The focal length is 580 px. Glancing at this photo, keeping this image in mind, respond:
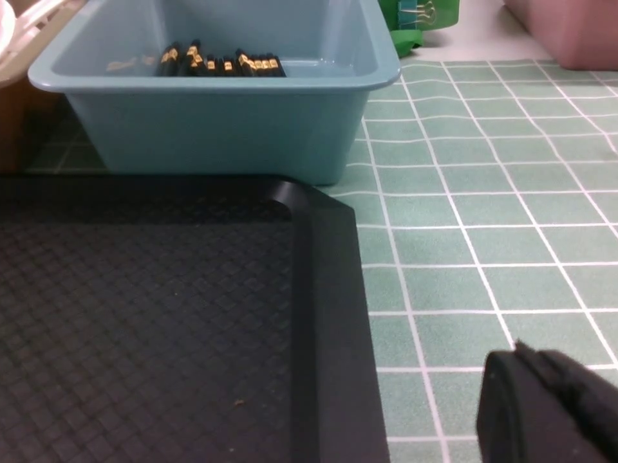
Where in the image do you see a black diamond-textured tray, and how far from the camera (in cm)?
(80, 309), 31.6 cm

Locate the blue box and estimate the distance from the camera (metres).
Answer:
[208,121], 0.371 metres

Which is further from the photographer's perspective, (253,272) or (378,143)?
(378,143)

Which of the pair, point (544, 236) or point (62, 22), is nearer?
point (544, 236)

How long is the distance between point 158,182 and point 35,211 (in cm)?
8.1

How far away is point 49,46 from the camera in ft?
1.305

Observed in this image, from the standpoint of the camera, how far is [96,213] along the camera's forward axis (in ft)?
1.269

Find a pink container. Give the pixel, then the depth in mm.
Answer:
(602,32), 565 mm

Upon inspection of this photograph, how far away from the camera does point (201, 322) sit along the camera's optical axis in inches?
12.14

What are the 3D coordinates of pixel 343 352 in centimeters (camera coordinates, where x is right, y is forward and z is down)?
(1.6, 26.6, 5.6)

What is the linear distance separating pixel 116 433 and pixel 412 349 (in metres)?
0.149

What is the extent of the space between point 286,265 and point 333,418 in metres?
0.125

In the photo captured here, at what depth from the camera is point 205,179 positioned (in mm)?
405

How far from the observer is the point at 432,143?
0.476 meters

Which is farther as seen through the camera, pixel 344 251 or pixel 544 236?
pixel 544 236

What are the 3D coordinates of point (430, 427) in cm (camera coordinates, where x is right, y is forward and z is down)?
(5.6, 26.6, 9.0)

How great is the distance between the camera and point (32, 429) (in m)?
0.256

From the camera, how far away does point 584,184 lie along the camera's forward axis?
426 millimetres

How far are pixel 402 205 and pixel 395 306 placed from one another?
0.329 ft

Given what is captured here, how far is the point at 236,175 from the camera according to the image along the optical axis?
0.413m
